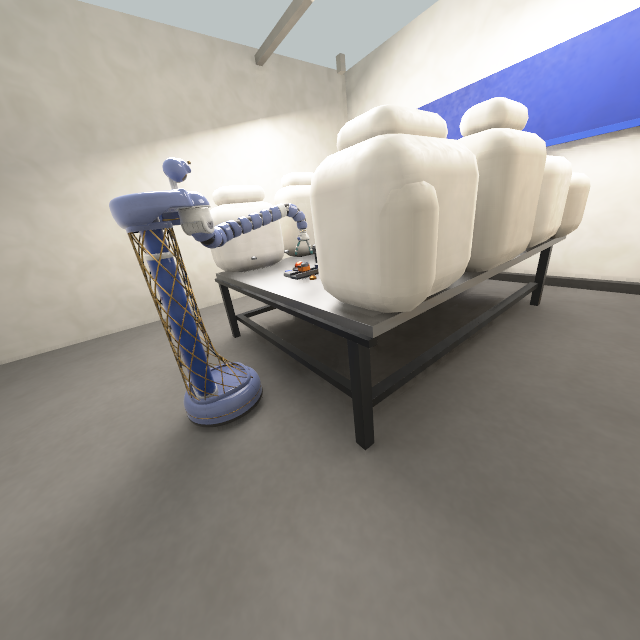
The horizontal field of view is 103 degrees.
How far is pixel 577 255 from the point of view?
3.367 m

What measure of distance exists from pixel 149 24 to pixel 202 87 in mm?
794

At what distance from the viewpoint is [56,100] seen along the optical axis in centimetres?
307.1

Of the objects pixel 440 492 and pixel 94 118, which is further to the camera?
pixel 94 118

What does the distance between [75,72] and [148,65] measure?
2.877ft

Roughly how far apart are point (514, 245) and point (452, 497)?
1.514m

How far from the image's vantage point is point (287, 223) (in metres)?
3.173

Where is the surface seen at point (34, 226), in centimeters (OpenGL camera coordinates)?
(-363.7, 119.1, -320.4)

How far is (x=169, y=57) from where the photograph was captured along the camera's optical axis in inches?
141.03

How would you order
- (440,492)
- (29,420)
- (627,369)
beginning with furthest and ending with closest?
1. (29,420)
2. (627,369)
3. (440,492)

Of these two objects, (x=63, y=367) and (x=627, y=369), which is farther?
(x=63, y=367)

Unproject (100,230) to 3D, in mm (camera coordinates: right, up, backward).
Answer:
(-3124, 1274, -3579)

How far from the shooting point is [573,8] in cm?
278.2

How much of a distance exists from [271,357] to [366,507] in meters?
1.693

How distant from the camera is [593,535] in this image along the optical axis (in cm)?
100.3

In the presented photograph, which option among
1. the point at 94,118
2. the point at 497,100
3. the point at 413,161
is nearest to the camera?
the point at 413,161

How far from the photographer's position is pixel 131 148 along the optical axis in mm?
3570

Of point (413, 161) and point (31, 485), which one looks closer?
point (413, 161)

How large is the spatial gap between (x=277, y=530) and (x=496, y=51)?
567.4 centimetres

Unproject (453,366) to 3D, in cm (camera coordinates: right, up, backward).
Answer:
(113.0, -39.4, -212.8)

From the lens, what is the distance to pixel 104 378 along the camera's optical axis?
264.9 centimetres

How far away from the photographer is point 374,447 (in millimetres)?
1493

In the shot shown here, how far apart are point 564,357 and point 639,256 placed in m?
2.235
